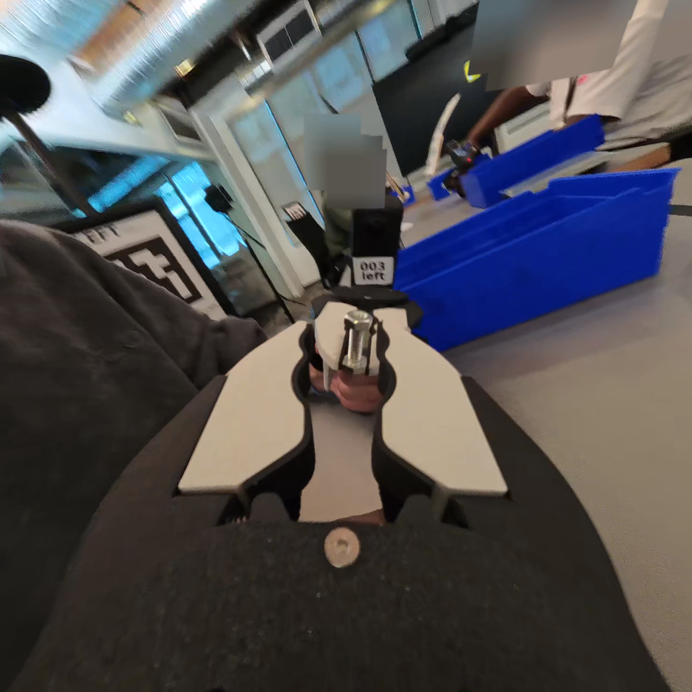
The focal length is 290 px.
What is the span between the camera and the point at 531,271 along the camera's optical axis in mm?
314

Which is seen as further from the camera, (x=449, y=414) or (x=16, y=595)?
(x=16, y=595)

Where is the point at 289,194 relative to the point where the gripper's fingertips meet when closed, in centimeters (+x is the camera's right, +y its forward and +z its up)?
(-93.5, 467.4, 250.5)

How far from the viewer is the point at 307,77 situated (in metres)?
4.085

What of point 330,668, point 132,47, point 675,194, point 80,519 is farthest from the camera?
point 132,47

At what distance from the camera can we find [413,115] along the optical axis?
321.6 cm

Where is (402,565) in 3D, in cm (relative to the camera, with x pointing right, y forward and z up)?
(0.9, 4.7, -3.6)

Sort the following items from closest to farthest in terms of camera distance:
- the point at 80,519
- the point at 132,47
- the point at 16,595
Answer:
the point at 16,595 < the point at 80,519 < the point at 132,47

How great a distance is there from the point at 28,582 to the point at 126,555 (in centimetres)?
24.6

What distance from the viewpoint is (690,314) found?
0.251 m

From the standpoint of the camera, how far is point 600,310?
1.004ft

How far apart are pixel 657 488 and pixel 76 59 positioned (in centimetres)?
452.3

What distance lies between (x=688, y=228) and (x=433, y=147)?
6.834 feet

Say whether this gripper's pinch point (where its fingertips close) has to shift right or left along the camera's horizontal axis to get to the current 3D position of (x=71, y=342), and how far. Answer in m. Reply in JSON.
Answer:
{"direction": "left", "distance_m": 0.265}

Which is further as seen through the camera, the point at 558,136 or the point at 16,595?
the point at 558,136

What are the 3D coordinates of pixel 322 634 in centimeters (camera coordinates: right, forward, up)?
(-0.3, 4.0, -4.0)

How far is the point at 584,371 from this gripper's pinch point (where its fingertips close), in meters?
0.236

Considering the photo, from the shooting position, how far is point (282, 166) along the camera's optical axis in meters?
4.634

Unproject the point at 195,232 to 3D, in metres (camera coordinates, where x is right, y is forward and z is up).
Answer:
(-2.465, 4.768, 1.861)

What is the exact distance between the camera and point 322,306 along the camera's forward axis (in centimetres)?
23.5

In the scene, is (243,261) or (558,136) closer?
(558,136)

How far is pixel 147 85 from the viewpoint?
2.824m

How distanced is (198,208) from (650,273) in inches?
216.61

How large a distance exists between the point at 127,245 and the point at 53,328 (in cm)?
38.1

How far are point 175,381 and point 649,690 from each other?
0.395 m

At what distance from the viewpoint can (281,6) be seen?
10.755 ft

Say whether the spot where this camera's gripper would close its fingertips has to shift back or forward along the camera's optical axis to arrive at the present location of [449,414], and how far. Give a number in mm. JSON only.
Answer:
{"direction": "back", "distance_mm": 64}
